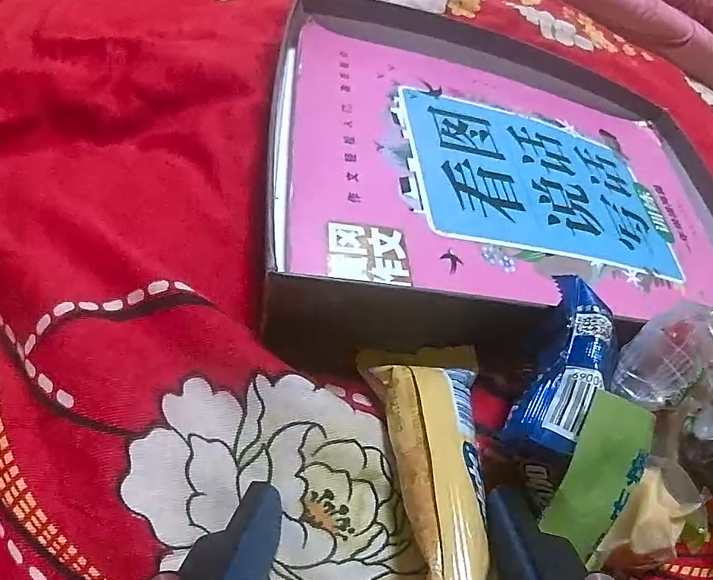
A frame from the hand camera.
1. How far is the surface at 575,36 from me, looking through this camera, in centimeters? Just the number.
37.6
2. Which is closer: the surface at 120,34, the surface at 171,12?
surface at 120,34
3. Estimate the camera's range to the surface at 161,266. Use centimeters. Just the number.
14.2
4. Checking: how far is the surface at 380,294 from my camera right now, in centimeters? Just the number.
13.1
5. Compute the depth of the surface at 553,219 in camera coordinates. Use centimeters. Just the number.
21.9
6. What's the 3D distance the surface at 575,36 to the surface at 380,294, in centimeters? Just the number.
40.8
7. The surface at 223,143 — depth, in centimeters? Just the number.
19.0
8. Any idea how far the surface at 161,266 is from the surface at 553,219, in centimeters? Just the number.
17.9
